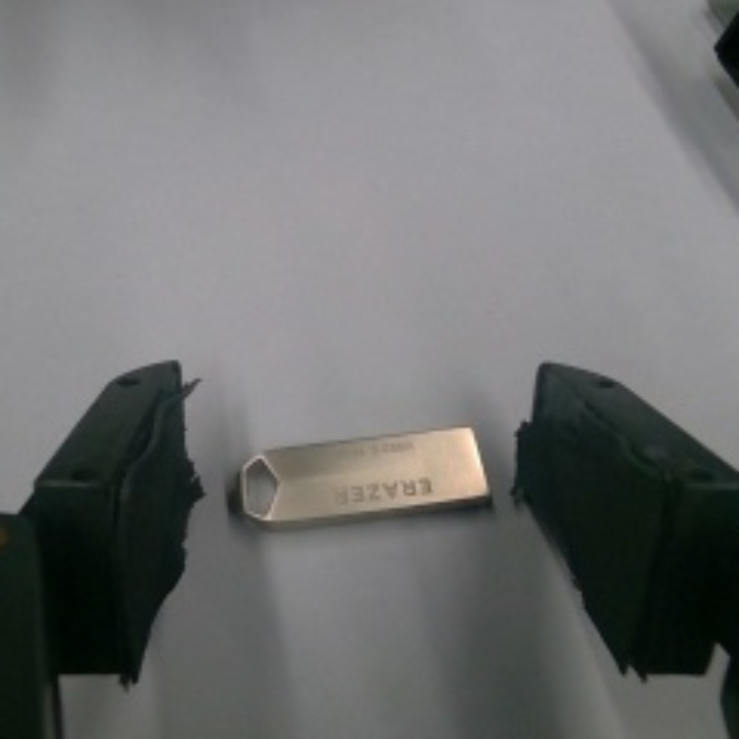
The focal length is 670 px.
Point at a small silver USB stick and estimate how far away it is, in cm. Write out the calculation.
Position in the image: (364, 475)
Opposite edges: (238, 491), (482, 463)
Size in pixels = √((482 − 238)² + (491 − 463)²) = 246 px
True size ≈ 3.9 cm
Distance = focal length × true size / size in pixels = 670 × 3.9 / 246 = 10.6 cm
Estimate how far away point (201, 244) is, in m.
0.13
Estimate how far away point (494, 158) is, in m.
0.14
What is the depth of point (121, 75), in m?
0.15
